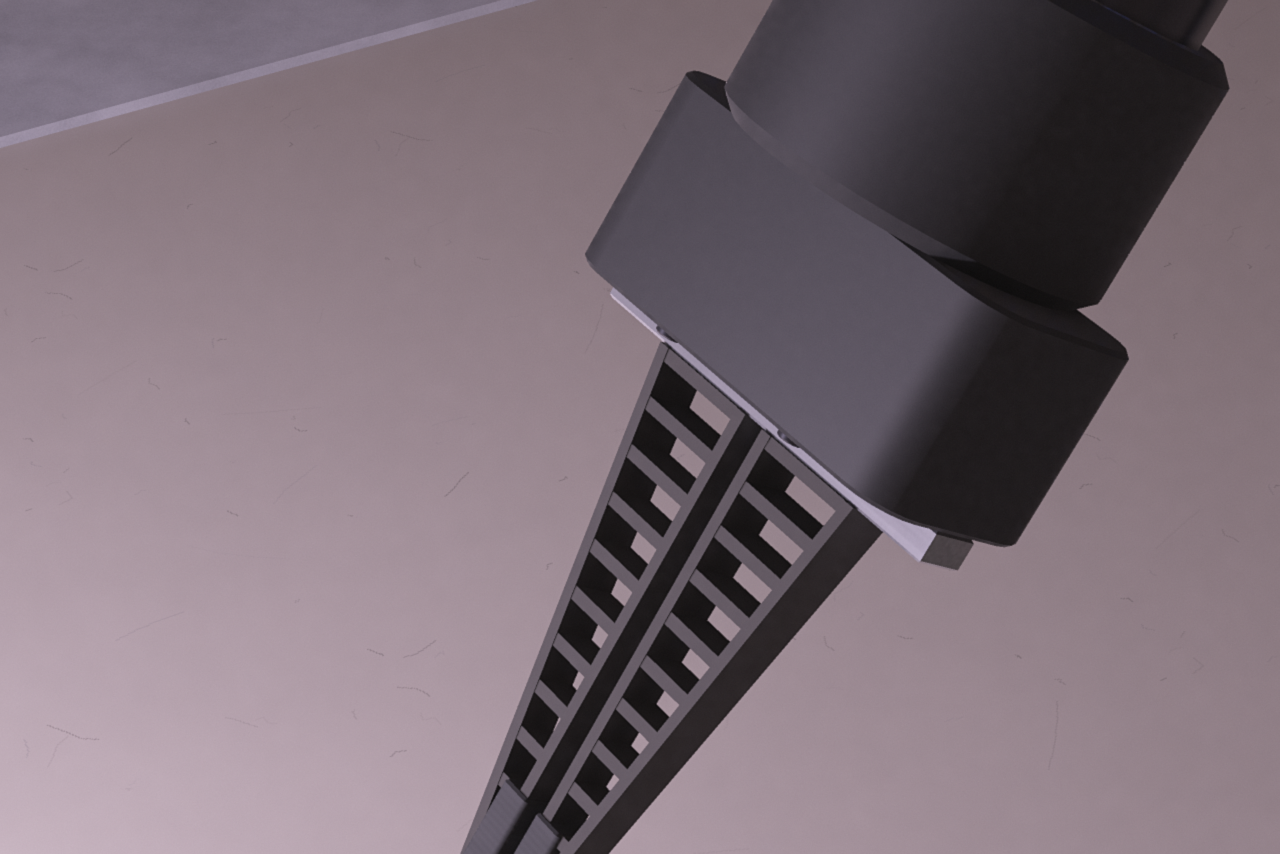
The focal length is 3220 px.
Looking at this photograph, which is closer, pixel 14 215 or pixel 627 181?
pixel 627 181

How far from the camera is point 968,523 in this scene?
50.5cm

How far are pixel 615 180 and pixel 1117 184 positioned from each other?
3.050 feet

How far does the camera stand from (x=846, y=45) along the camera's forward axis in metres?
0.493

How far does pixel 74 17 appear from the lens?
5.005ft

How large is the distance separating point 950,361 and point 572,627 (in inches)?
3.96

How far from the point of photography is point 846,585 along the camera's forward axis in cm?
118.2

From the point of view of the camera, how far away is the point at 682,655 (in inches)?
21.48

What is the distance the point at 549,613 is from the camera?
1166mm

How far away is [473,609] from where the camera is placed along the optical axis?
3.828 feet

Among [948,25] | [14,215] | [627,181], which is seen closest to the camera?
[948,25]

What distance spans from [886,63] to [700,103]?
0.051 metres

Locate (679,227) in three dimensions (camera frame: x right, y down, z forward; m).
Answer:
(0.007, -0.033, 0.530)

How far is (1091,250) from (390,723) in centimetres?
64.5

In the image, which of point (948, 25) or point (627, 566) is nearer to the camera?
point (948, 25)

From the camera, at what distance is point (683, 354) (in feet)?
1.792

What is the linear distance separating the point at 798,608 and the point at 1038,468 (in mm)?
47

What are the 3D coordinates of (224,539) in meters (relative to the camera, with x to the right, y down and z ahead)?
(-0.155, 0.042, 1.199)

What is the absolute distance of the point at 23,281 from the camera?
52.89 inches

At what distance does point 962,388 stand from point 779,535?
0.719m

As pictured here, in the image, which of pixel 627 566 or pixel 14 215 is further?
pixel 14 215

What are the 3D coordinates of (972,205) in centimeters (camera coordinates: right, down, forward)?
(5.1, -3.4, 49.0)

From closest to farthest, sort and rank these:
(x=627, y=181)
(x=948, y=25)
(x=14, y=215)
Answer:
1. (x=948, y=25)
2. (x=627, y=181)
3. (x=14, y=215)
